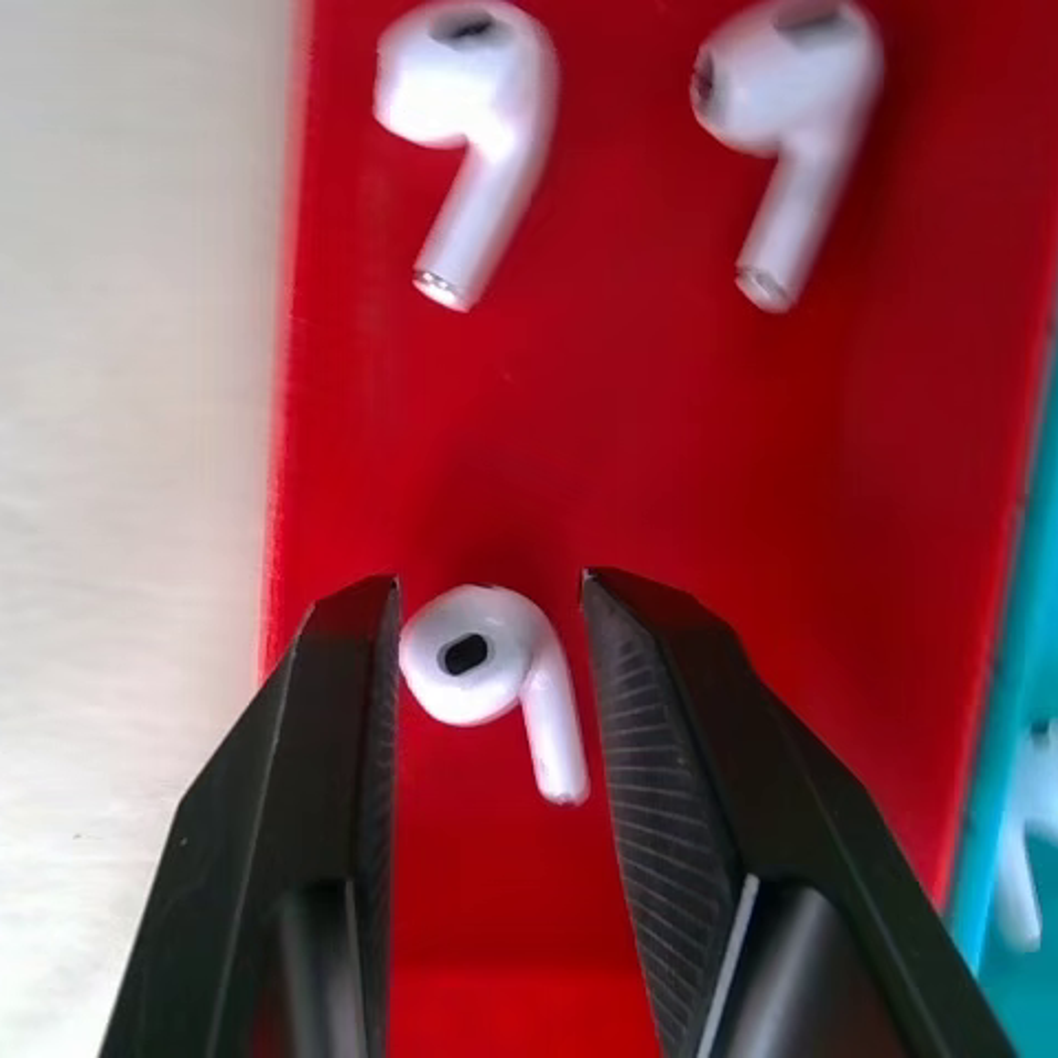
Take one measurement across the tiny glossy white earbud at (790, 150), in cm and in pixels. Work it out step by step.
True size ~ 1.9 cm
Endpoints: (697, 118), (847, 170)
Size in the image = sqrt((847 - 697)**2 + (170 - 118)**2) = 159 px
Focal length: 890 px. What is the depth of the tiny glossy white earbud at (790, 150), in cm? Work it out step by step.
Depth = focal length * true size / size in the image = 890 * 1.9 / 159 = 10.6 cm
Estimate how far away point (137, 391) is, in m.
0.109
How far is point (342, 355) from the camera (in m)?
0.108
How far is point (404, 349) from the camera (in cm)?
10.8
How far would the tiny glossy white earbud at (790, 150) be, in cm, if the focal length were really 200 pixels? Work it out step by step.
Depth = focal length * true size / size in the image = 200 * 1.9 / 159 = 2.4 cm
